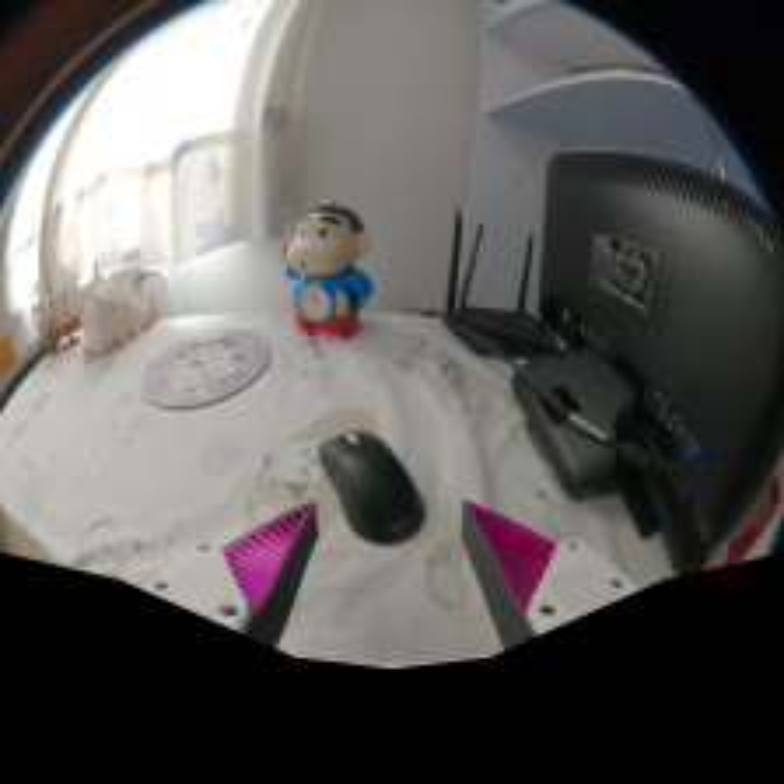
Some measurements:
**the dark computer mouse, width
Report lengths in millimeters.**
64mm.

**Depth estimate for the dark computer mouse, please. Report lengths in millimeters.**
240mm.

